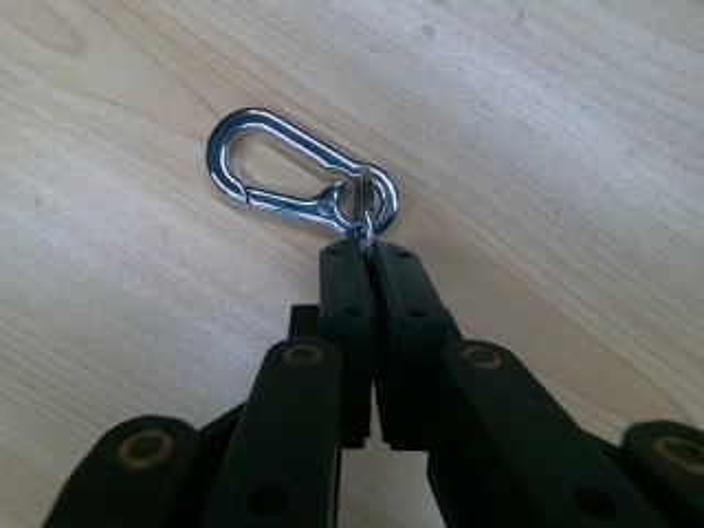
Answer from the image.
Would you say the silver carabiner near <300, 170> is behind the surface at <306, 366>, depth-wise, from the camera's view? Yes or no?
yes
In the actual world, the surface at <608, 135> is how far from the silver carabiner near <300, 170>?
7.6 centimeters
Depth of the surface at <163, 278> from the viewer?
Approximately 12.2 centimeters.
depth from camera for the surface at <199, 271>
Looks like 12.2 centimeters.
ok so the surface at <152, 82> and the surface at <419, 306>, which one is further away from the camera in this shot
The surface at <152, 82>.
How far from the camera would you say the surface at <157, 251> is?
I'd say 12.1 centimeters.
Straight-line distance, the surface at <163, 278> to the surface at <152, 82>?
It comes to 5.0 centimeters.
